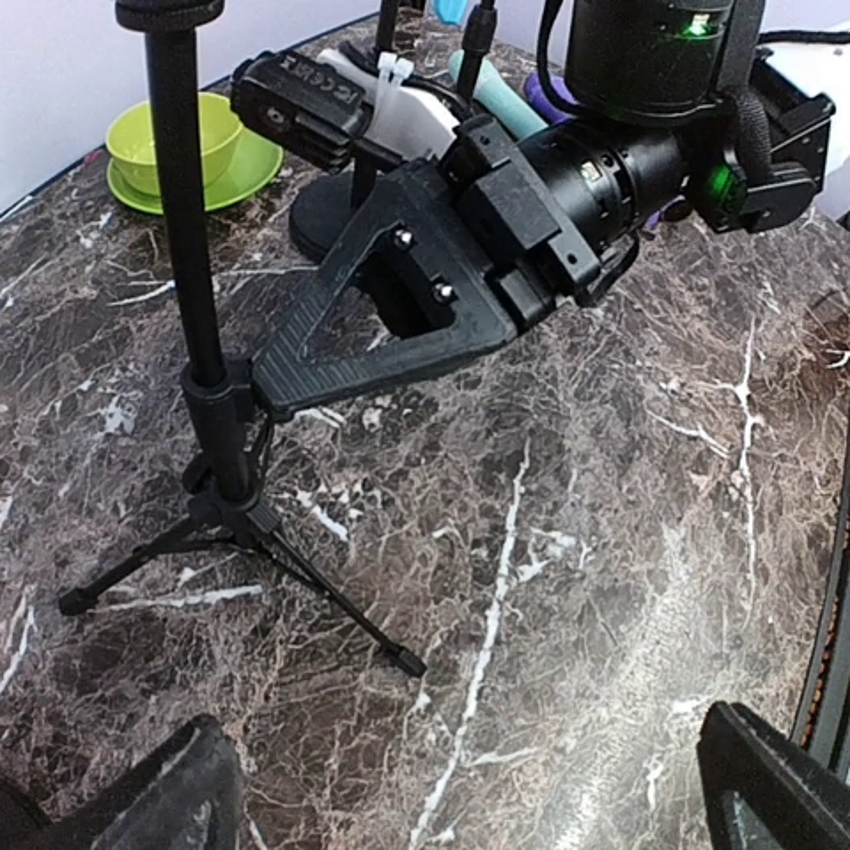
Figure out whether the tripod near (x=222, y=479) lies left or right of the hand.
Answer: That's left.
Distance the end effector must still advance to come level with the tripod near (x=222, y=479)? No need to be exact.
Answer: The tripod near (x=222, y=479): 13 centimetres.
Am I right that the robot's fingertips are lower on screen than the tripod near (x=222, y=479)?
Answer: Yes.
